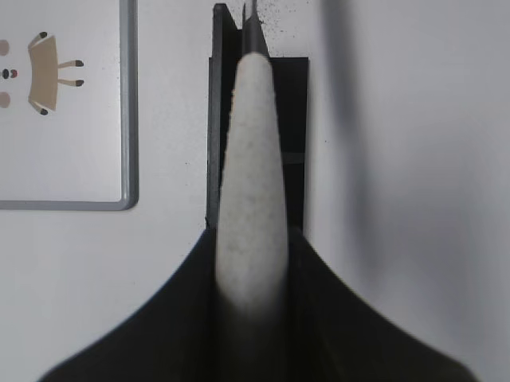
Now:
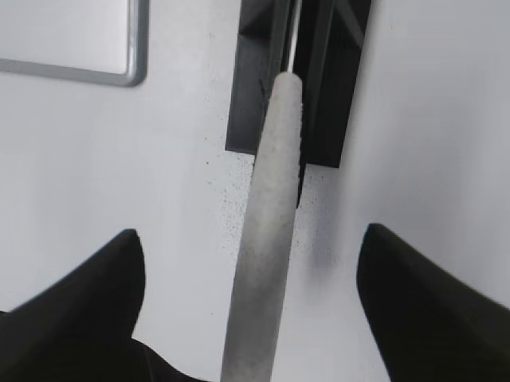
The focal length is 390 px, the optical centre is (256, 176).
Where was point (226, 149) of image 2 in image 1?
hidden
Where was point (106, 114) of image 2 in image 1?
[108, 235]
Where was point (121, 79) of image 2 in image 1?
[117, 206]
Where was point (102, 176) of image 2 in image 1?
[108, 286]
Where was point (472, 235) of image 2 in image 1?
[430, 300]
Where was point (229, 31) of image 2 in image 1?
[200, 157]
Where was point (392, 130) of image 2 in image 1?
[343, 219]
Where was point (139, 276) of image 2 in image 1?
on the gripper
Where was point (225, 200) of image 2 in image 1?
hidden
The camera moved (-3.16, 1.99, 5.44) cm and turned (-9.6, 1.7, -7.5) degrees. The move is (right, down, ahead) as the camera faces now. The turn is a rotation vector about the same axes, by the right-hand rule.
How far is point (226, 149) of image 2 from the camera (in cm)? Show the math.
Same point in image 1: hidden, so can't triangulate
Estimated depth ≈ 26.5 cm
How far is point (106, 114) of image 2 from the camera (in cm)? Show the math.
Same point in image 1: (108, 235)
Lens distortion: small
Without the rotation = (108, 235) rotated by (9.6, -1.7, 7.5) degrees = (94, 149)
Disparity in y = 149 − 114 = 35 px
Pixels from centre = 149 − 176 = -27 px
Depth = (focal length × move down − pixels from centre × move ahead) / disparity = (390 × 1.99 − (-27) × 5.44) / 35 = (776.1 − (-146.88)) / 35 = 922.98 / 35 = 26.4 cm
